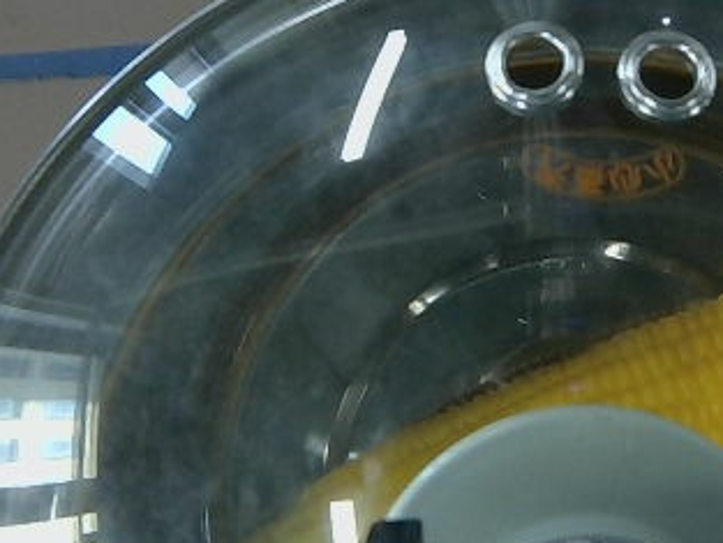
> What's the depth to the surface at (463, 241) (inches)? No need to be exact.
Approx. 11 in.
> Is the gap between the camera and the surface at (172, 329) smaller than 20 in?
Yep.
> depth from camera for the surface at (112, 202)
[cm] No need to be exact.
Approx. 23 cm.
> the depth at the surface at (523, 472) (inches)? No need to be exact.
Approx. 7 in.
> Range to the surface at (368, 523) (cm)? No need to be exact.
Approx. 26 cm.
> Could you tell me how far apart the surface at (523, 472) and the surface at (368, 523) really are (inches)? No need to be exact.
Approx. 4 in.
